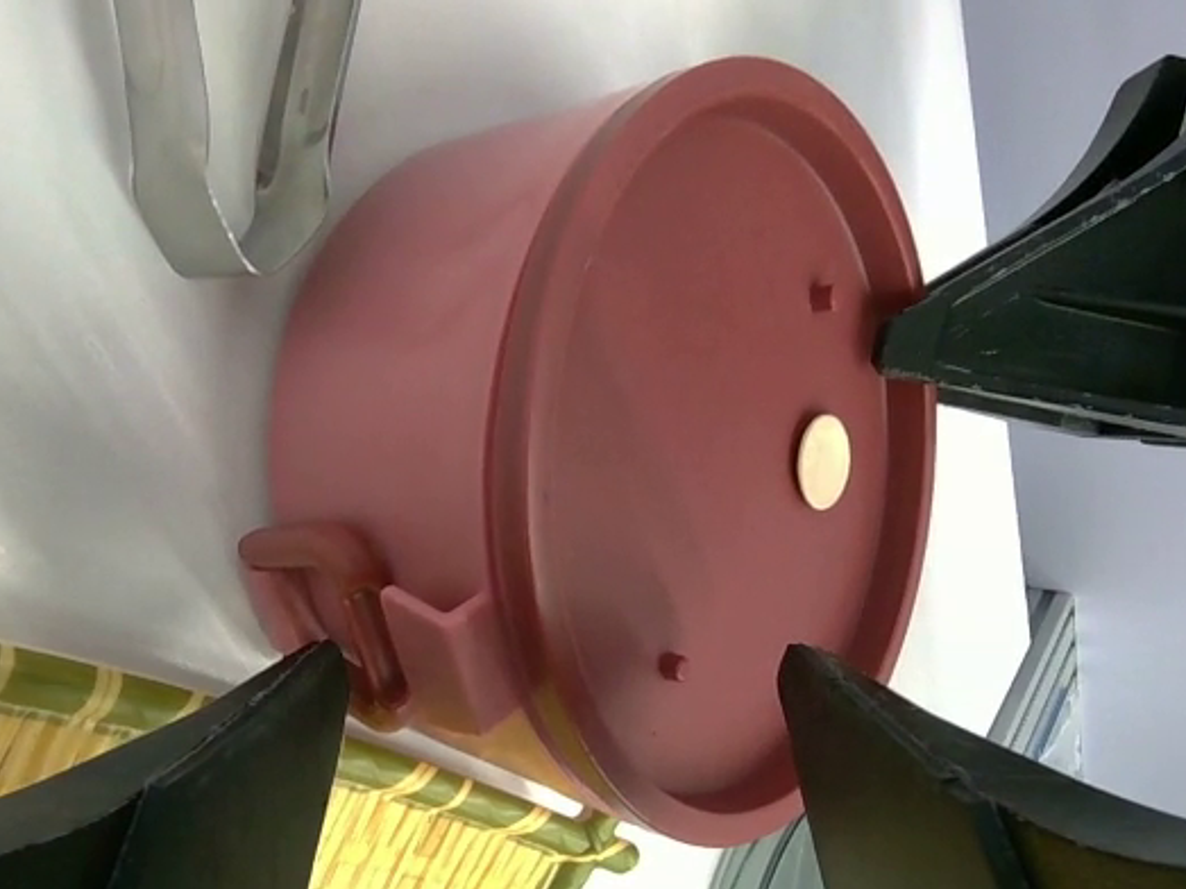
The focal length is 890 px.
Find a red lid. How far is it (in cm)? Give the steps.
Pixel: (719, 266)
Endpoints: (667, 832), (758, 62)
Size in the image = sqrt((758 - 667)**2 + (832 - 62)**2) = 775 px
True size ~ 13.4 cm
Depth = focal length * true size / size in the image = 890 * 13.4 / 775 = 15.4 cm
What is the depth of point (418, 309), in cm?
13.4
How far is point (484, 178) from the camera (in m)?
0.141
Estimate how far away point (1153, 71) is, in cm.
23.7
